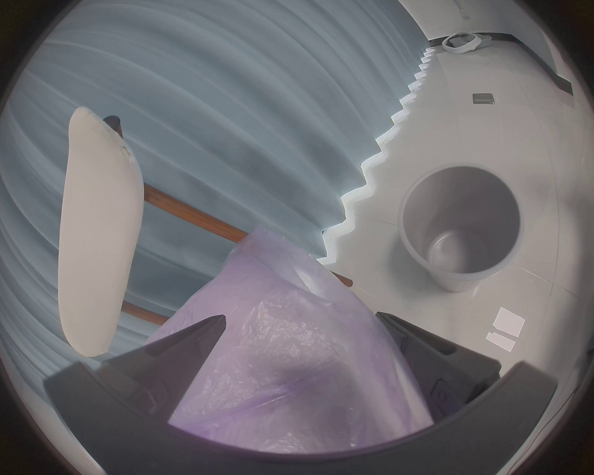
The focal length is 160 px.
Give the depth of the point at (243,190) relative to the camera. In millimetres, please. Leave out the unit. 480
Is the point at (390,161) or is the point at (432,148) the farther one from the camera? point at (390,161)
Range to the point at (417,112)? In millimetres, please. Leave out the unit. 605
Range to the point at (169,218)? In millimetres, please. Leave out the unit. 395
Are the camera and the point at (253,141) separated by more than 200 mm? Yes
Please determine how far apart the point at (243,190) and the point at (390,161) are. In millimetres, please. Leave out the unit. 674
